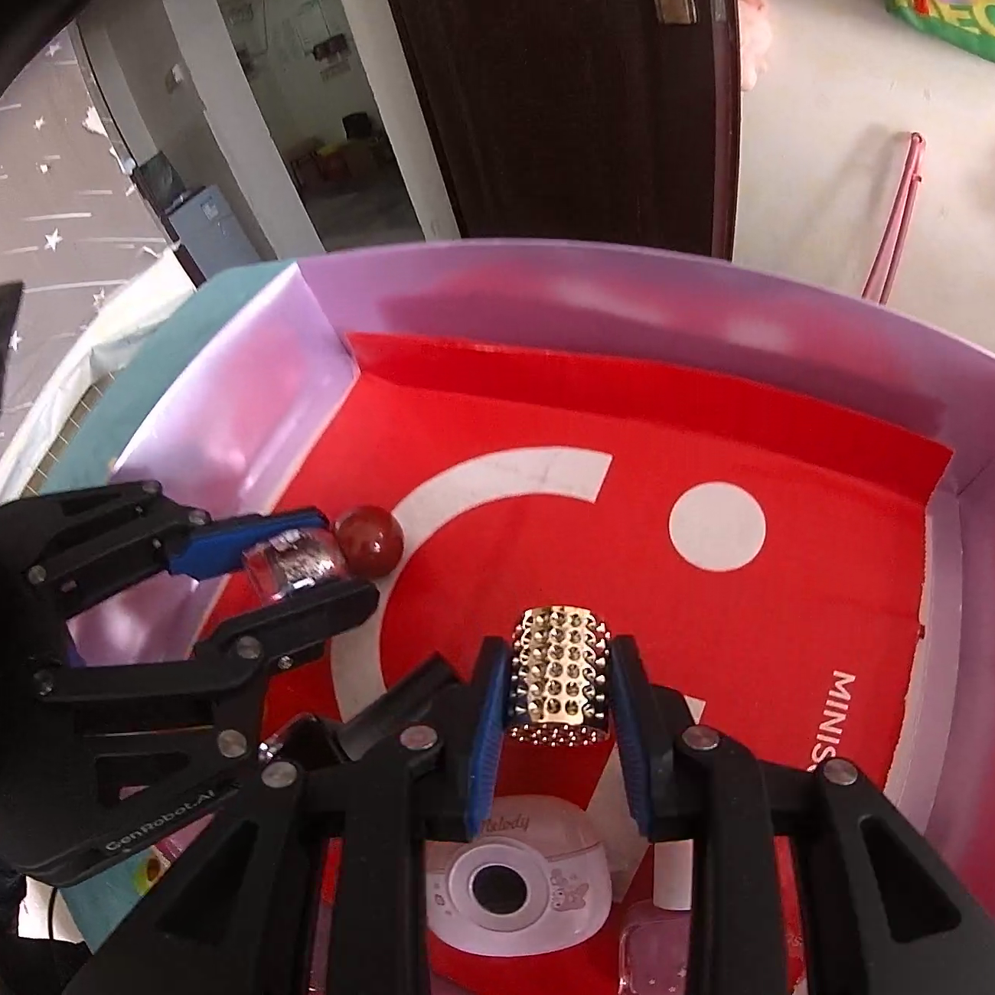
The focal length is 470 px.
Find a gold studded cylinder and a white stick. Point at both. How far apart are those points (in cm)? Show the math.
Gold studded cylinder: at (559, 670), depth: about 10.4 cm
White stick: at (673, 873), depth: about 8.7 cm
Gap across the image: about 5.6 cm
Depth gap = 10.4 - 8.7 = 1.7 cm
Distance = sqrt(gap across the image^2 + depth gap^2) = sqrt(5.6^2 + 1.7^2) = 5.9 cm
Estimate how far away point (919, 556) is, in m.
0.12
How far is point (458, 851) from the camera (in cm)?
9.1
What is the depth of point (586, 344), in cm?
15.5
